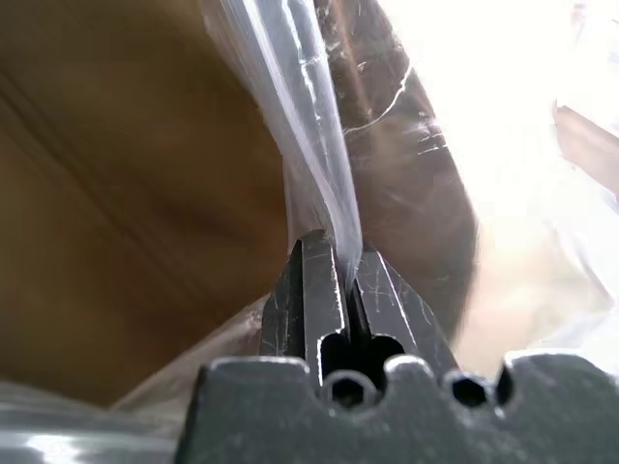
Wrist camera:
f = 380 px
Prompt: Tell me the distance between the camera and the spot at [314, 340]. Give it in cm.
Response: Estimated at 6.2 centimetres.

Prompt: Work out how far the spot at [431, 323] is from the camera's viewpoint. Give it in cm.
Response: Around 6.7 centimetres.

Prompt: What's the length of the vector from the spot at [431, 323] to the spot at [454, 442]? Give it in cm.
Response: approx 2.7 centimetres

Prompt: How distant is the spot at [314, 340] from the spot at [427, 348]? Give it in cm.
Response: approx 1.8 centimetres

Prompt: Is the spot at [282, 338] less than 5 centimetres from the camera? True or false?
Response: false

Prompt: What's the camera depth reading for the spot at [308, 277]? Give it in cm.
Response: Approximately 7.5 centimetres.

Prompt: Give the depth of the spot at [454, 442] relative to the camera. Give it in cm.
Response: I'd say 4.2 centimetres.

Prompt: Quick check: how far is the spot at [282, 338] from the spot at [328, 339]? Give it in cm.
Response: About 0.8 centimetres, straight-line.

